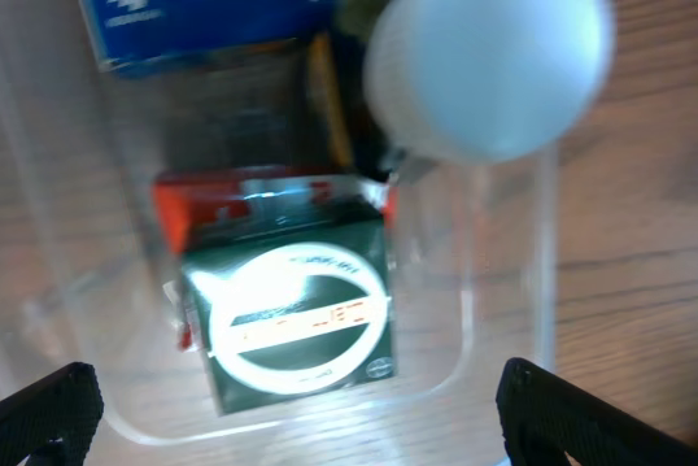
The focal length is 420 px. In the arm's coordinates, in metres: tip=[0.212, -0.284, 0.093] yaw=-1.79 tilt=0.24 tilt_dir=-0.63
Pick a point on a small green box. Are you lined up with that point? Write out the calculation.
Small green box: pixel (287, 290)
Spot straight below the gripper: (271, 302)
Gap right in the picture ≈ 0.005 m
Gap up in the picture ≈ 0.004 m
Picture right, in the arm's axes = (cos(yaw), sin(yaw)) = (cos(-1.79), sin(-1.79)) = (-0.217, -0.976)
Picture up, in the arm's axes = (-sin(yaw), cos(yaw)) = (0.976, -0.217)
Move = gap right × picture right + gap up × picture up = 0.005 × (-0.217, -0.976) + 0.004 × (0.976, -0.217) = (0.003, -0.006) m
Goal = tip + move = (0.212, -0.284) + (0.003, -0.006) = (0.215, -0.290) m
Length of the move = √(0.003² + (-0.006)²) = 0.007 m
Lined up (within 0.02 m)? 0.007 < 0.02, so yes
